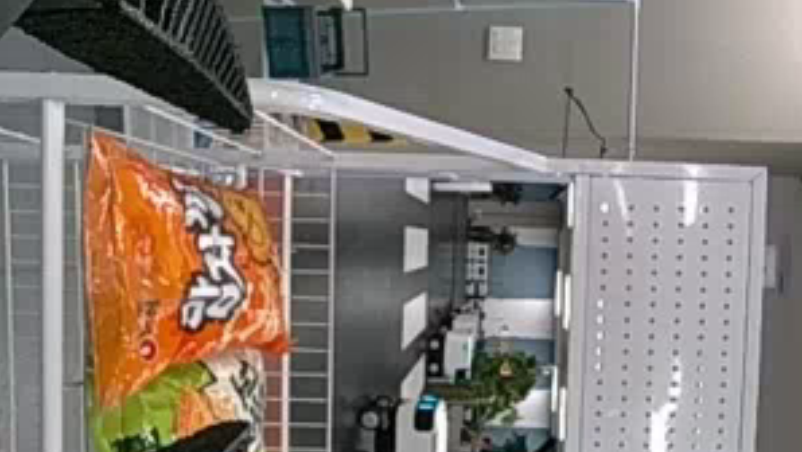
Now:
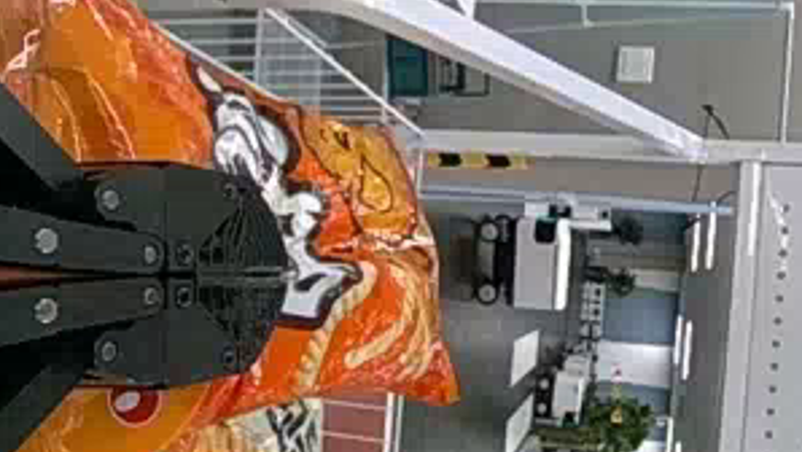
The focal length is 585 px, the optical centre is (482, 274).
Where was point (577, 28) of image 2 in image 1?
[449, 10]
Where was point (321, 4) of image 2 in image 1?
[291, 111]
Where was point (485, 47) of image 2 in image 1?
[395, 124]
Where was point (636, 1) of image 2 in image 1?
out of view
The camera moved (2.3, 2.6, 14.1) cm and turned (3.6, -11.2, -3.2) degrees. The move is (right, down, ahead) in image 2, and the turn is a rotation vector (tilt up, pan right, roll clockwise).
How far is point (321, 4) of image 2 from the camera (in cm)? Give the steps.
In image 1: (291, 111)
Lens distortion: small
Corrected for the turn = (291, 111) rotated by (-3.6, 11.2, 3.2) degrees = (421, 149)
Shift in y = 149 - 4 = 145 px
Pixels from centre = 149 - 274 = -125 px
Depth = (focal length · move down - pixels from centre · move ahead) / shift = (585 · 2.6 - (-125) · 14.1) / 145 = (1521 - (-1762.5)) / 145 = 3283.5 / 145 = 22.6 cm
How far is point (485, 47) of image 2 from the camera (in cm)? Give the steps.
In image 1: (395, 124)
Lens distortion: small
Corrected for the turn = (395, 124) rotated by (-3.6, 11.2, 3.2) degrees = (518, 162)
Shift in y = 162 - 47 = 115 px
Pixels from centre = 162 - 274 = -112 px
Depth = (focal length · move down - pixels from centre · move ahead) / shift = (585 · 2.6 - (-112) · 14.1) / 115 = (1521 - (-1579.2)) / 115 = 3100.2 / 115 = 27.0 cm
